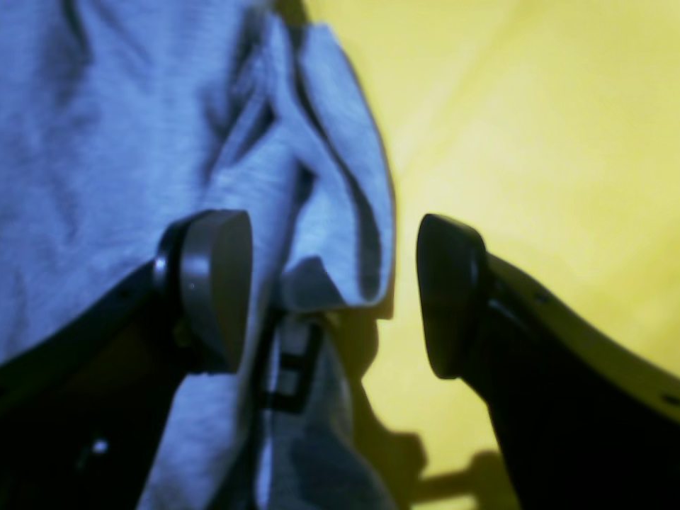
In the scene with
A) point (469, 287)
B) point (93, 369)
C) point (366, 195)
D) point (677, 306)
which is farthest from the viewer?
point (366, 195)

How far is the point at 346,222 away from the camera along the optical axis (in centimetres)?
16.0

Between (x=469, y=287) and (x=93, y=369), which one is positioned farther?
(x=469, y=287)

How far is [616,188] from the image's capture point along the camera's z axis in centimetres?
13.2

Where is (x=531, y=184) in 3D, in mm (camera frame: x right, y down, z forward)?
(69, -26, 143)

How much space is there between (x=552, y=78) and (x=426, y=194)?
6.3 cm

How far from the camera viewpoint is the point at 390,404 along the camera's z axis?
147 millimetres

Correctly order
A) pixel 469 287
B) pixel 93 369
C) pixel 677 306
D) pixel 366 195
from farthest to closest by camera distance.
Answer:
pixel 366 195 > pixel 677 306 > pixel 469 287 > pixel 93 369

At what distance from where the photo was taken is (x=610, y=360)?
6.0 centimetres

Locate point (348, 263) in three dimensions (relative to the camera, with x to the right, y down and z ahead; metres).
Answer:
(0.003, 0.003, 0.155)

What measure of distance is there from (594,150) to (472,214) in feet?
0.149

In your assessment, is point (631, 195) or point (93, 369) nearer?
point (93, 369)

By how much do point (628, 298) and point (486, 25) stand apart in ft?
0.400

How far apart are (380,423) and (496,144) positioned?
4.54 inches

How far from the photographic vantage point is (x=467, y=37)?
167 millimetres

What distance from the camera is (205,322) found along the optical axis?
0.278 ft

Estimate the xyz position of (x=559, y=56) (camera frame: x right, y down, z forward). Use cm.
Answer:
(8.4, -7.6, 15.0)

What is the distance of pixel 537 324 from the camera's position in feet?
0.224

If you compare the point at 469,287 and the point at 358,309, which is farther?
the point at 358,309

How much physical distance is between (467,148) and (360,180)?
0.145 ft

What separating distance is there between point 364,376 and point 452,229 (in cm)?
8.0

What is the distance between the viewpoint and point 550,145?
143mm

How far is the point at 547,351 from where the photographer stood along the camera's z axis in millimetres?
66
